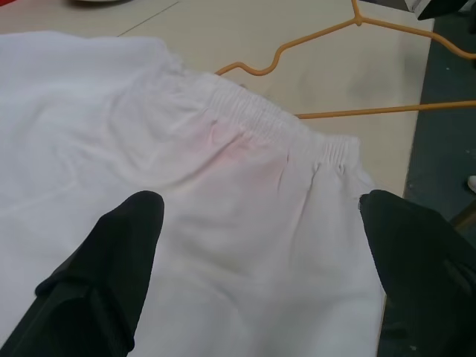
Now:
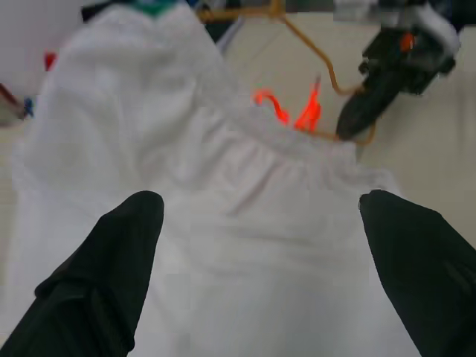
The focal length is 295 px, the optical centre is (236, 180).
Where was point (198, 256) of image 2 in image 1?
[40, 202]
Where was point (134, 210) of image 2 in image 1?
on the gripper
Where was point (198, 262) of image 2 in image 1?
[37, 208]
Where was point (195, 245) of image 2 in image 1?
[41, 188]
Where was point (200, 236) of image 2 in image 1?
[50, 179]
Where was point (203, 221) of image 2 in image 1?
[59, 162]
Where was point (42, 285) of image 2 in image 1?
on the gripper
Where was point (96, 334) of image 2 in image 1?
on the gripper
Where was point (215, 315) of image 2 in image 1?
[39, 272]
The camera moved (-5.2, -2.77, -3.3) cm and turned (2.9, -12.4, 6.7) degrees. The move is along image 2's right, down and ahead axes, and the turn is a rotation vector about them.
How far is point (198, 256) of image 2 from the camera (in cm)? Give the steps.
In image 1: (40, 202)
Lens distortion: small
Corrected for the turn = (40, 202) rotated by (-2.9, 12.4, -6.7) degrees = (125, 231)
Parallax in x = 125 − 198 = -73 px
Pixels from centre = 125 − 236 = -111 px
Depth = (focal length × move right − pixels from centre × move ahead) ÷ parallax = (295 × (-5.2) − (-111) × (-3.3)) ÷ (-73) = (-1534 − 366.3) ÷ (-73) = -1900.3 ÷ (-73) = 26.0 cm
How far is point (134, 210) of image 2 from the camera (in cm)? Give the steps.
In image 1: it moves with the camera, so can't triangulate
Estimated depth ≈ 8.2 cm
